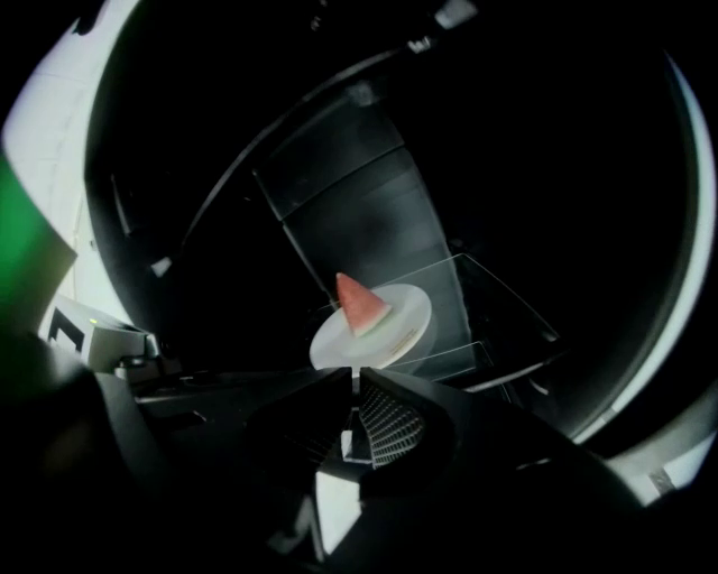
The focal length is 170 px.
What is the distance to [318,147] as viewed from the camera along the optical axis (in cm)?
26.1

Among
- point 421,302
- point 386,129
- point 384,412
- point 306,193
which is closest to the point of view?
point 384,412

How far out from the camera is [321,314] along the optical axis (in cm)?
36.0

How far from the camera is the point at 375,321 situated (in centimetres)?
18.9

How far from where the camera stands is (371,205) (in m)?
0.30

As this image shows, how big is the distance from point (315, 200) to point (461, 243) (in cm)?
27.6

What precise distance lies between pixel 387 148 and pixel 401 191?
3.14 inches

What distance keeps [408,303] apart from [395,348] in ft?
0.22

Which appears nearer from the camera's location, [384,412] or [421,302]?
[384,412]

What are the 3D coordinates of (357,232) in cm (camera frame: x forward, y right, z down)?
(32.4, -0.1, -10.4)

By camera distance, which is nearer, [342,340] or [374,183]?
[342,340]

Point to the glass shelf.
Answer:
(499, 303)

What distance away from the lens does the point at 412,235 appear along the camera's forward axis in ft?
1.01

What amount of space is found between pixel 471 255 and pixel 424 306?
0.13 m

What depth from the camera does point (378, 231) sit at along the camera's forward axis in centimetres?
31.6

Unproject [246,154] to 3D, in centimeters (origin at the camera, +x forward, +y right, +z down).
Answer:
(9.9, -8.7, -10.3)

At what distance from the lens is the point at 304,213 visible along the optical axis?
32.3 centimetres

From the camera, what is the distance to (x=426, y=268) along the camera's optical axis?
0.32 metres
